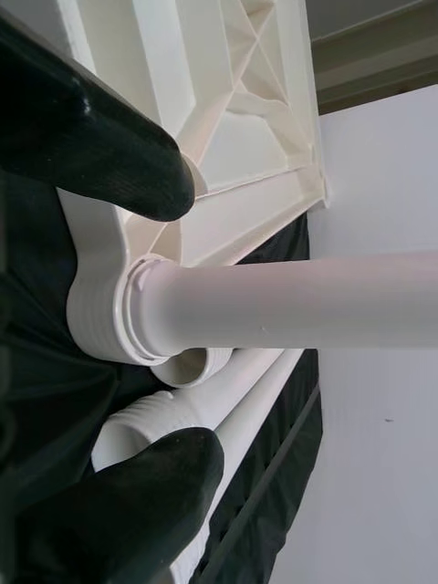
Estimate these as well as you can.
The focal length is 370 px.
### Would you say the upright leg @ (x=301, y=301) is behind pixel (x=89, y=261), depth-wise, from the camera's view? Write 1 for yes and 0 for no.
0

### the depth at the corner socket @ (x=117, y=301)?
~15.3 centimetres

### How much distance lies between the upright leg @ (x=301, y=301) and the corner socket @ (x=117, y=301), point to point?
~7.5 centimetres

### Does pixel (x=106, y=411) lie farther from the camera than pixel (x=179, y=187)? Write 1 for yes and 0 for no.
1

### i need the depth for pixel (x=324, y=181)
~53.7 centimetres

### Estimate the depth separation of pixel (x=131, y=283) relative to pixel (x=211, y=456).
~6.4 centimetres

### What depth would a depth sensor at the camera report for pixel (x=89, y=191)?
~7.9 centimetres

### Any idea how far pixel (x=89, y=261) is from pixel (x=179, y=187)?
~9.6 centimetres

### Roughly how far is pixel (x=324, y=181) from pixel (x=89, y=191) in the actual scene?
~51.1 centimetres

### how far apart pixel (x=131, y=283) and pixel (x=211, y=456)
~8.7 centimetres

